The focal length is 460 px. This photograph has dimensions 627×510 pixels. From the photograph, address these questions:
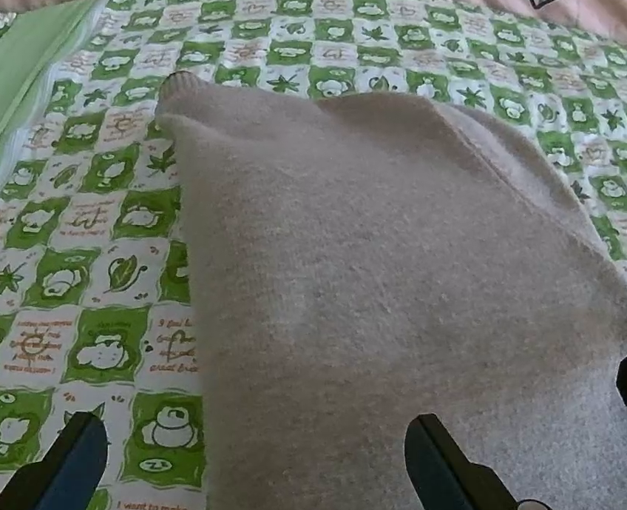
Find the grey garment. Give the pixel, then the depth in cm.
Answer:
(383, 317), 16.3 cm

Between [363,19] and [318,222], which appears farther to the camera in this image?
[363,19]

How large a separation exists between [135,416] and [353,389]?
10.9cm

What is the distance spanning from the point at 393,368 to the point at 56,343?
17.4 centimetres

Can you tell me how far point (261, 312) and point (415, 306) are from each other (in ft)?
0.190

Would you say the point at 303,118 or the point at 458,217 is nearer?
the point at 458,217

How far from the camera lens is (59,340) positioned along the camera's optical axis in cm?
21.2

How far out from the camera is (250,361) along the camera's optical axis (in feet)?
0.479

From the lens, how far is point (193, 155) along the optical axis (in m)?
0.218

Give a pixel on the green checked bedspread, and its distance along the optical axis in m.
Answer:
(28,331), 0.213 m

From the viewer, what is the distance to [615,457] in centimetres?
15.3

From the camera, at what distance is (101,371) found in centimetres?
20.3

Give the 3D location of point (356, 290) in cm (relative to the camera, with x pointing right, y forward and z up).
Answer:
(1.6, 16.8, -1.3)

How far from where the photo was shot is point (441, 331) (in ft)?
0.534

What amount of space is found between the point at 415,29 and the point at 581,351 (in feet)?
1.242

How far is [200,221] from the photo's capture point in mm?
186

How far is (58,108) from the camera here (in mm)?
340

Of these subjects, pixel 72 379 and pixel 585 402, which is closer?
pixel 585 402

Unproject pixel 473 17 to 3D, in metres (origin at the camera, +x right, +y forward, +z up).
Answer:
(0.192, 0.458, 0.276)
